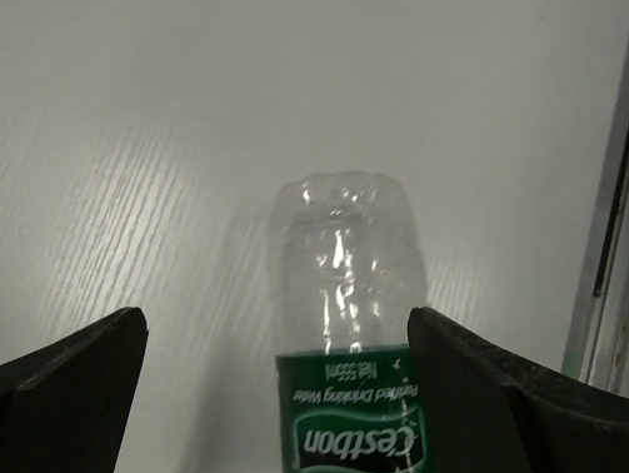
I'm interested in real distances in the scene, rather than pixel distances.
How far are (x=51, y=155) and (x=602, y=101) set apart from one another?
0.28m

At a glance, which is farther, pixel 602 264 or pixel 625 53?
pixel 625 53

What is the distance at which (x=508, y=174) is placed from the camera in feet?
0.84

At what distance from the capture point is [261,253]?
0.23m

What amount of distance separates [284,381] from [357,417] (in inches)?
1.19

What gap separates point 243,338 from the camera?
0.22 m

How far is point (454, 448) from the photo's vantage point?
0.11 m

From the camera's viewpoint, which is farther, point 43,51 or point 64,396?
point 43,51

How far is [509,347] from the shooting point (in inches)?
9.35

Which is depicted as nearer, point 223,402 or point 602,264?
point 223,402

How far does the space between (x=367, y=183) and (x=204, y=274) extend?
9.0 cm

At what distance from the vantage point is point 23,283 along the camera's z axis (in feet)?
0.68

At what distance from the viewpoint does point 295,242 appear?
0.578ft

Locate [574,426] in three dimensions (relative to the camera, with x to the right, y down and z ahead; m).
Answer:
(0.033, 0.024, 0.063)

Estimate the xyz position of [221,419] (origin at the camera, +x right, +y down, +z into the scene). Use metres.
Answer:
(-0.041, 0.081, 0.210)

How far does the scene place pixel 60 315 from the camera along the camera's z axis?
0.21 metres

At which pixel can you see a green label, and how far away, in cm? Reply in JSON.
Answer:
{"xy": [359, 438], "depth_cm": 15.6}
